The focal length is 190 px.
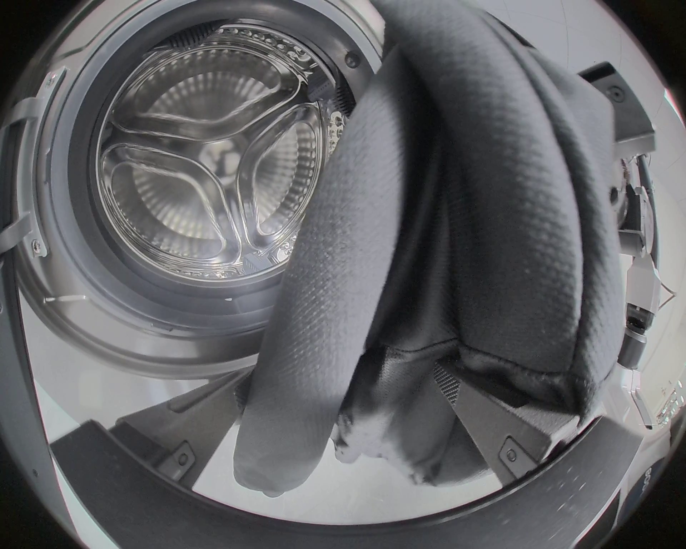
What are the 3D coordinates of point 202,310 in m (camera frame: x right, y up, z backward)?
(-0.151, -0.040, -0.167)

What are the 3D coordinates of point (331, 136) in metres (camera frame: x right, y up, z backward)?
(-0.028, 0.326, -0.379)

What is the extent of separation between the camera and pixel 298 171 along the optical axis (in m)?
0.426

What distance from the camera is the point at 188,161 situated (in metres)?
0.251

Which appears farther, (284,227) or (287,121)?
(284,227)

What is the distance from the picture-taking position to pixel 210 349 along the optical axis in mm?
170

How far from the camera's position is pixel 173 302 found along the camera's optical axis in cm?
14.5

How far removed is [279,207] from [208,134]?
24.0cm

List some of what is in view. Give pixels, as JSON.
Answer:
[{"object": "garment", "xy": [443, 215]}]

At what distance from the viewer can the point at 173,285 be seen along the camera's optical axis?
0.163 meters

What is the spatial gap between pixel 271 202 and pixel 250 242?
4.56 inches

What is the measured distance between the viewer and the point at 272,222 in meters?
0.458

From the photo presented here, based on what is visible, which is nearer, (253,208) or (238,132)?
(238,132)

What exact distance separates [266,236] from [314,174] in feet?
0.673

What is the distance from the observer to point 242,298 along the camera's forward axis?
21.9 centimetres

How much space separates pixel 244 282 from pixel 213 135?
0.295m

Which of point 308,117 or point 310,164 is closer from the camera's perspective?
point 308,117

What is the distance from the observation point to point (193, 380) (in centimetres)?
16.3
